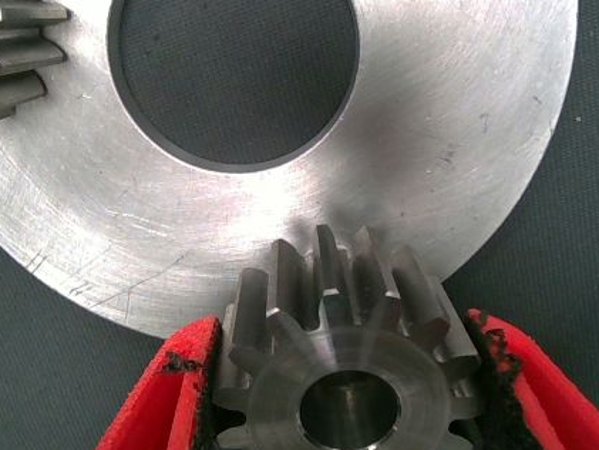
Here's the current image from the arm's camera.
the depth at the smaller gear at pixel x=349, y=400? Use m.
0.088 meters
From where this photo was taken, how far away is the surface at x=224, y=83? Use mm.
116 millimeters
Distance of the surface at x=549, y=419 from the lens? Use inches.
2.9 inches
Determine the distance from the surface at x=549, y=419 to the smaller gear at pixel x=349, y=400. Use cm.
2.9 centimeters
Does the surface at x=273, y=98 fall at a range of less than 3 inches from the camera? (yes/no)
no
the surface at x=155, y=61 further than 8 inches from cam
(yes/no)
no
